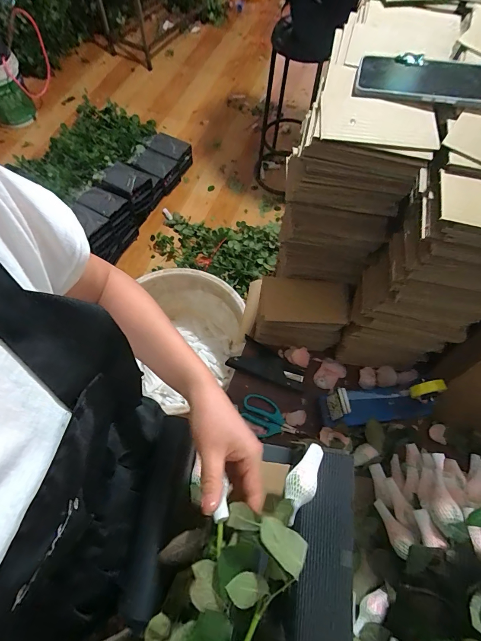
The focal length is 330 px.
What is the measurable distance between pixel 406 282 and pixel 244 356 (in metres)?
0.330

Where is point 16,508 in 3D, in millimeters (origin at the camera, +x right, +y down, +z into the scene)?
(-143, 120, 205)

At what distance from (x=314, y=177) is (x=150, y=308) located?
288 mm

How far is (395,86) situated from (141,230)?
172.5 centimetres

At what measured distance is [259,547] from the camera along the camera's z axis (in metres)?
0.296

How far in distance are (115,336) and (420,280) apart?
375 mm

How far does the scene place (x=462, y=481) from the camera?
0.471 m

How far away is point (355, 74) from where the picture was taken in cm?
46.7

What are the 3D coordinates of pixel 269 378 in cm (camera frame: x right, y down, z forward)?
(5.7, 11.5, 64.3)

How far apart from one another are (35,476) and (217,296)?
1169 millimetres

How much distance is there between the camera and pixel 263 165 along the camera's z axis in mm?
2224

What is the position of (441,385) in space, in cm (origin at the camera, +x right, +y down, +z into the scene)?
(31.7, 10.2, 51.5)

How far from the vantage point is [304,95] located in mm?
2319

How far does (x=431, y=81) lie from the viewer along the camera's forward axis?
439 millimetres

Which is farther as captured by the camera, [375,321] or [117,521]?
[375,321]

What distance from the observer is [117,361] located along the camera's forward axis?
0.269 meters

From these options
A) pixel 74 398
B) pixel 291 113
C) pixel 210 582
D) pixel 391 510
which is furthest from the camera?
pixel 291 113

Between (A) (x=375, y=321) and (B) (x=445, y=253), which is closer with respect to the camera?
(B) (x=445, y=253)

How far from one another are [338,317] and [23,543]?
503 mm

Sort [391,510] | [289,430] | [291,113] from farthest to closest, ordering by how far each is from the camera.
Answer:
1. [291,113]
2. [289,430]
3. [391,510]

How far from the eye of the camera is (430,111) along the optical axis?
0.422 meters

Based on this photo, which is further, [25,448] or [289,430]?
[289,430]

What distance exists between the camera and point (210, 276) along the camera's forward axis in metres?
1.339
